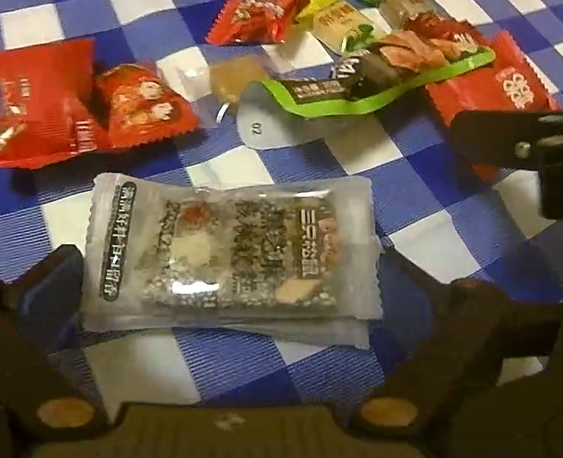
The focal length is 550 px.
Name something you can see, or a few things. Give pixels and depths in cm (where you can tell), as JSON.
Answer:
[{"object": "clear nut-bar packet", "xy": [227, 246]}, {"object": "long green-edged sausage pack", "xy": [375, 82], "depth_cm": 18.6}]

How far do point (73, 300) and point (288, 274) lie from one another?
0.054 meters

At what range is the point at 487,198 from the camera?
213 mm

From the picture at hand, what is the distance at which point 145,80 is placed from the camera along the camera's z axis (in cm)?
19.4

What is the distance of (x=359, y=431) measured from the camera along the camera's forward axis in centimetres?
6.5

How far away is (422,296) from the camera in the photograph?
114 mm

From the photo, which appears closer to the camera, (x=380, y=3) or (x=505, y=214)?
(x=505, y=214)

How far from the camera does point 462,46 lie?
0.215 metres

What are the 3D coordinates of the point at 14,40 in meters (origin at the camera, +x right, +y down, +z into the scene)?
(-0.120, -0.081, 0.215)

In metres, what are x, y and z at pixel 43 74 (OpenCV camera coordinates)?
(-0.083, -0.052, 0.173)

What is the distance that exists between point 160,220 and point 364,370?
80 millimetres

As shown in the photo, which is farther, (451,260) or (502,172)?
(502,172)

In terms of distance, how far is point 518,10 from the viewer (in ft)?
0.938

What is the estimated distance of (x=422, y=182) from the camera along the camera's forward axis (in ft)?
0.693

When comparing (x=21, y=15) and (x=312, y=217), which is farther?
(x=21, y=15)

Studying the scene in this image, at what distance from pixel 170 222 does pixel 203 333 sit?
0.042 meters

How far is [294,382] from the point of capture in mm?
167

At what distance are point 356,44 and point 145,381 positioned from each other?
166mm
